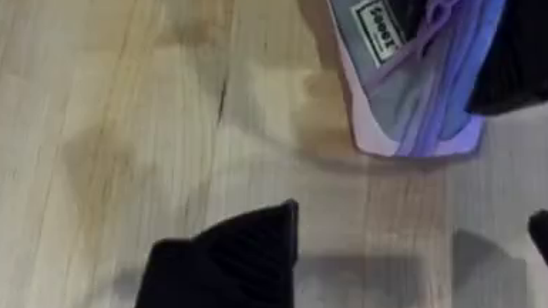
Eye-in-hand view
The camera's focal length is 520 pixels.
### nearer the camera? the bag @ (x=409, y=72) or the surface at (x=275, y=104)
the bag @ (x=409, y=72)

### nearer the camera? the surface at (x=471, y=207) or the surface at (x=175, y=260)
the surface at (x=175, y=260)

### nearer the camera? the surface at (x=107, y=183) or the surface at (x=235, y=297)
the surface at (x=235, y=297)

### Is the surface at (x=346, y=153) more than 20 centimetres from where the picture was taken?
yes

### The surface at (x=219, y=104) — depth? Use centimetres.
31.7 centimetres

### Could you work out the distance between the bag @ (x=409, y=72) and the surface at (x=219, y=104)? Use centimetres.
11.7 centimetres

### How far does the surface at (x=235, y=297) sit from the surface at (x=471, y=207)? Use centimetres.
19.8 centimetres

